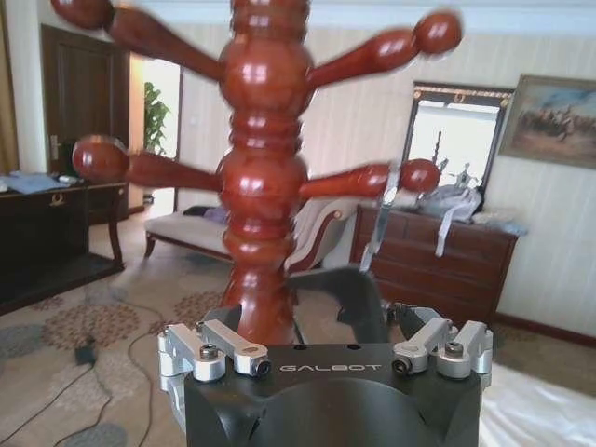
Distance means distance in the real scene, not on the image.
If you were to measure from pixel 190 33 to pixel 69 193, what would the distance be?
214.8 cm

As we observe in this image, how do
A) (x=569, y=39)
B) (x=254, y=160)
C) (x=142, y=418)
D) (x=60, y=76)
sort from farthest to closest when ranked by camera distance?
(x=60, y=76) > (x=569, y=39) > (x=142, y=418) > (x=254, y=160)

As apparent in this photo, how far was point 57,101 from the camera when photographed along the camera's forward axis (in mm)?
3592

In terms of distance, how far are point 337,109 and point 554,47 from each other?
1.69 meters

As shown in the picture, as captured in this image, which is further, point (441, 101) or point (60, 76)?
point (60, 76)

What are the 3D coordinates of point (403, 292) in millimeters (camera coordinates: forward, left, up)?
(2958, -836, -518)

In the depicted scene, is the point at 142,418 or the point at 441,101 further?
the point at 441,101

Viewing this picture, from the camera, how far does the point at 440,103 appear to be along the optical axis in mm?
2980

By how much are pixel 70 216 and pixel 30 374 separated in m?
1.27

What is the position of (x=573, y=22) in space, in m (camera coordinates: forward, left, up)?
(2.624, -1.964, 1.483)

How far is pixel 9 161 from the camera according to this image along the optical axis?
12.761ft

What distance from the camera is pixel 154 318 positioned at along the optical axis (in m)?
2.56

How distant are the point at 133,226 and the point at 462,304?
366.3 centimetres

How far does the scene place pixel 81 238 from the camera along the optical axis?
3.02 meters

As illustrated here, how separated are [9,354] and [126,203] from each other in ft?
9.45

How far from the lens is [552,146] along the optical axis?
9.196ft

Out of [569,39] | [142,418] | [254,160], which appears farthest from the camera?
[569,39]

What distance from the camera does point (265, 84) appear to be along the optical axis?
0.28 m

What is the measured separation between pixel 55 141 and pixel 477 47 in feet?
13.05

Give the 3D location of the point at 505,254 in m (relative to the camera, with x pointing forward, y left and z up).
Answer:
(2.635, -1.481, -0.187)

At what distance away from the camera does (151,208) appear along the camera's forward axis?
5278 millimetres

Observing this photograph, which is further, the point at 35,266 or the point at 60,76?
the point at 60,76

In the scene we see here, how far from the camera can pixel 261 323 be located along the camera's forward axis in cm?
35.8
